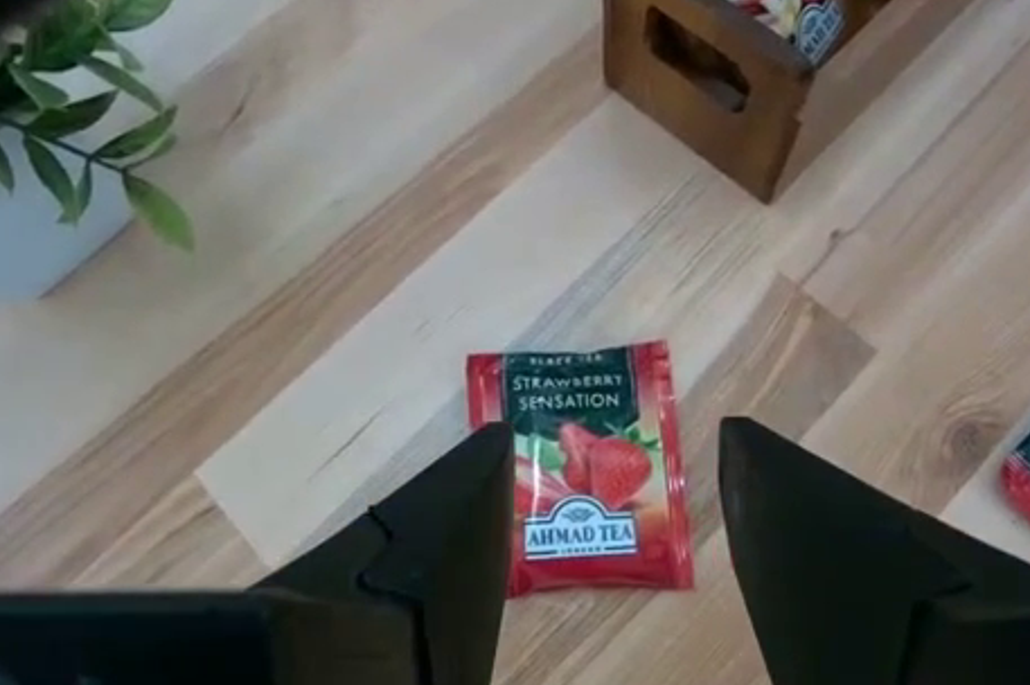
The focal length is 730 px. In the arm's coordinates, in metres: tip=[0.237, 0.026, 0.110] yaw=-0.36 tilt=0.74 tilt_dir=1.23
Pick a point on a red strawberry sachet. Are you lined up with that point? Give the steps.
Red strawberry sachet: at (587, 402)
Going straight down, the gripper lands at: (600, 539)
Gap right in the picture: about -0.003 m
Gap up in the picture: about 0.042 m
Picture right, in the arm's axes = (cos(yaw), sin(yaw)) = (cos(-0.36), sin(-0.36)) = (0.936, -0.352)
Picture up, in the arm's axes = (-sin(yaw), cos(yaw)) = (0.352, 0.936)
Move = gap right * picture right + gap up * picture up = -0.003 * (0.936, -0.352) + 0.042 * (0.352, 0.936) = (0.012, 0.040) m
New position = tip + move = (0.237, 0.026) + (0.012, 0.040) = (0.249, 0.066) m
Distance to move = sqrt(0.012^2 + 0.040^2) = 0.042 m
Lined up (within 0.02 m)? 0.042 >= 0.02, so no
